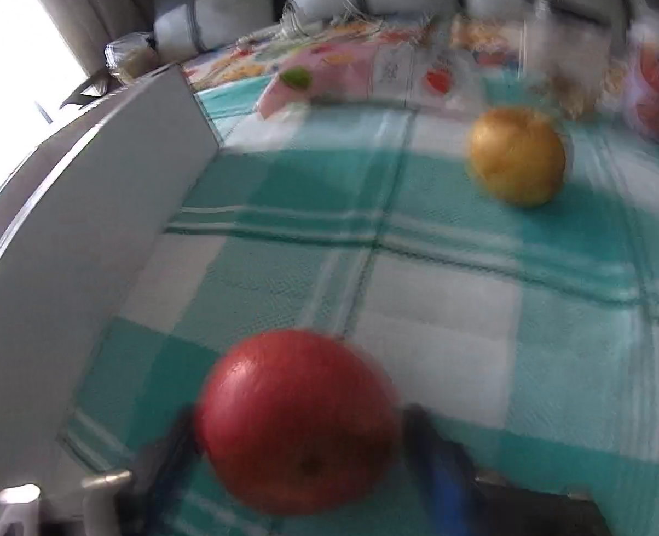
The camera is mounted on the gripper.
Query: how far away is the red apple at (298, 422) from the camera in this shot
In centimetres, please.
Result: 8
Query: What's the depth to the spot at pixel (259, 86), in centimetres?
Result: 38
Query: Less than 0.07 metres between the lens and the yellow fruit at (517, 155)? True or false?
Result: false
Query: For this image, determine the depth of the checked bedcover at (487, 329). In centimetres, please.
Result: 14
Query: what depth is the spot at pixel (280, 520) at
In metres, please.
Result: 0.11
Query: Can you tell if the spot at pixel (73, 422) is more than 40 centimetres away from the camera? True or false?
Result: false
